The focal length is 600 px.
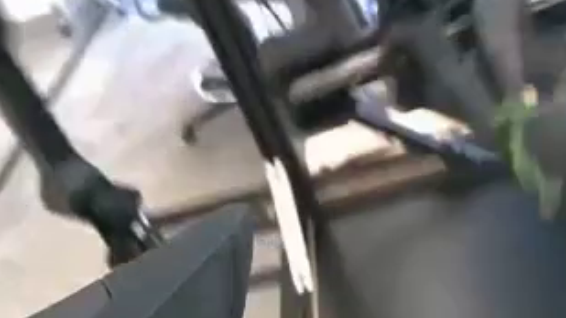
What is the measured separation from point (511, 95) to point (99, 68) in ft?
11.874

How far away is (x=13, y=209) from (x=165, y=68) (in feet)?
3.451

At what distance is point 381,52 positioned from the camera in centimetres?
28.9

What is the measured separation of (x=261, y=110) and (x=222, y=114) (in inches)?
82.70

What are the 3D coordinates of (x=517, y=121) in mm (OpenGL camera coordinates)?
(104, 17, -252)

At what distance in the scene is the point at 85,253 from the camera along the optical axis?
7.713 feet

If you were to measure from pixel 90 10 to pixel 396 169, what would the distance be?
13.252 ft

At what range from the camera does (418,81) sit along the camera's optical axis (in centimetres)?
28.9

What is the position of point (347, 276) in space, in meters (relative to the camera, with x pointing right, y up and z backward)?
(0.079, -0.141, -0.717)

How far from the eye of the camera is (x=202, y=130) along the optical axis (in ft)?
8.950

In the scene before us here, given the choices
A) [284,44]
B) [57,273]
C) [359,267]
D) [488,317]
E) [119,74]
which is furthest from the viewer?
[119,74]

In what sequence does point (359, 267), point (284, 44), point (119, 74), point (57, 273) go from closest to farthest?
1. point (284, 44)
2. point (359, 267)
3. point (57, 273)
4. point (119, 74)

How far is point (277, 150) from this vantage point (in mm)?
734

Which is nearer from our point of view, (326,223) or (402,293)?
(402,293)

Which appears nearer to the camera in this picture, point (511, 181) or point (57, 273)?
point (511, 181)

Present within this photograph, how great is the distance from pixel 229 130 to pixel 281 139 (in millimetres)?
1935

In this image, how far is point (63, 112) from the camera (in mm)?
3363

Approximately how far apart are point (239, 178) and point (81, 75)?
1.744 metres

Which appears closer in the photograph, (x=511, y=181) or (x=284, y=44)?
(x=284, y=44)

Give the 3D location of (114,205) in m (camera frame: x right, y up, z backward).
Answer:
(-0.209, -0.058, -0.797)

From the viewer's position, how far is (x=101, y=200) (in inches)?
30.82

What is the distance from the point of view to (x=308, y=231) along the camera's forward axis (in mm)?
793

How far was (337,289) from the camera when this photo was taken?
2.324ft
